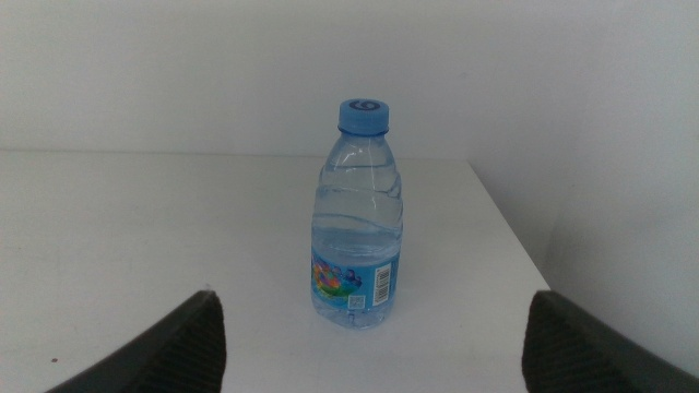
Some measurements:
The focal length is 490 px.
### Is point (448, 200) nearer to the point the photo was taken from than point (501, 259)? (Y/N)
N

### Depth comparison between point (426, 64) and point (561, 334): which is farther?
Point (426, 64)

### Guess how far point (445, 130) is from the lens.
Approx. 63.0 centimeters

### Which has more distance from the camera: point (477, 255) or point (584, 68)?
Point (584, 68)

